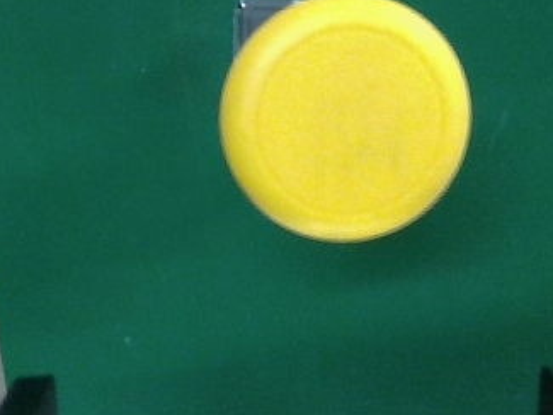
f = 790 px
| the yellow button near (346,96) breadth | 4.5 cm |
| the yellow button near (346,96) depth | 13.8 cm |
